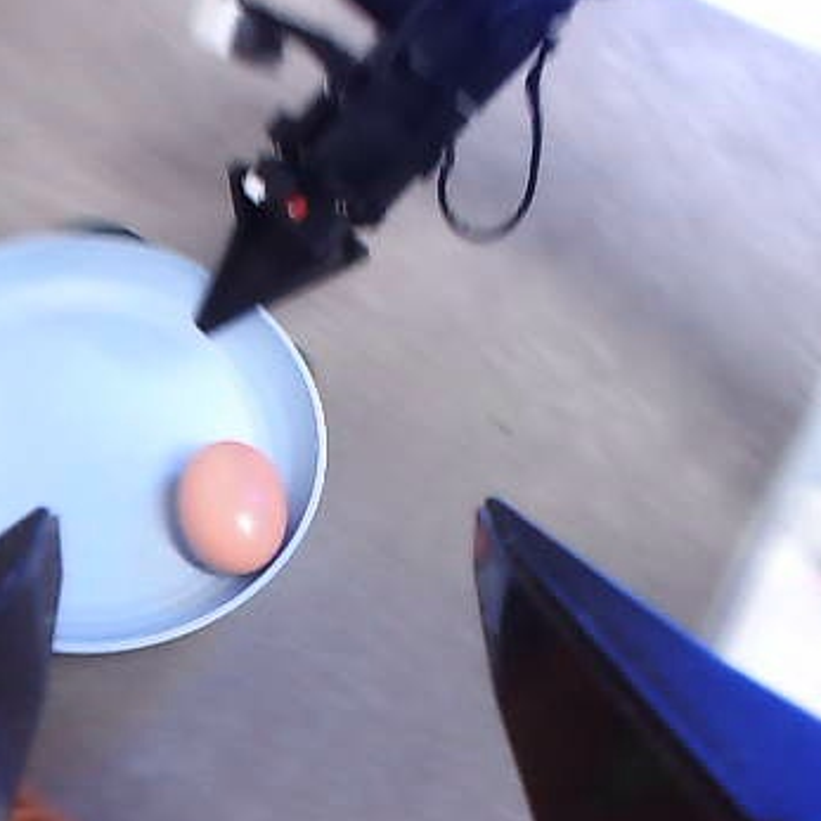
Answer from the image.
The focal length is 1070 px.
<question>Can I get the width of the pinkish-brown egg?
1. 4.7 cm
2. 1.0 cm
3. 2.2 cm</question>
<answer>1</answer>
<question>How far away from the viewer does the pinkish-brown egg sit?
1. 46.7 cm
2. 76.1 cm
3. 123.9 cm</question>
<answer>1</answer>
